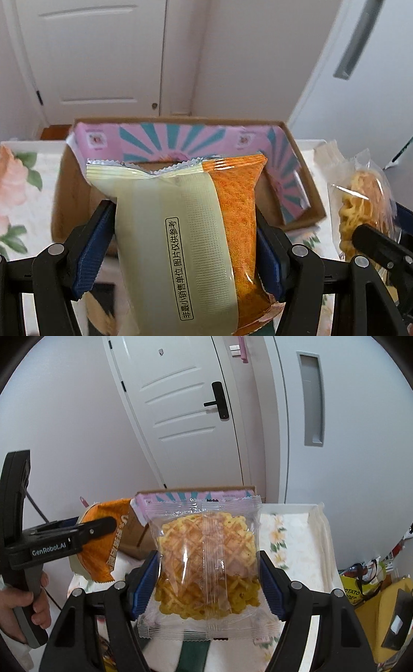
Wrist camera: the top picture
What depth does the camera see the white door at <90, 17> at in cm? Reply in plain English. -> It's 76.7 cm away.
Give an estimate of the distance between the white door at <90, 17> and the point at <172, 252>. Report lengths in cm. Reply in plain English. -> They're about 110.4 cm apart.
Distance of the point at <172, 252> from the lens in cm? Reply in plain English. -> Estimated at 8.9 cm.
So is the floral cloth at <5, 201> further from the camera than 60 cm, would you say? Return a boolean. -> False
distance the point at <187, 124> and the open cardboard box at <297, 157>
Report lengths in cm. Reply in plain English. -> Around 16.3 cm.
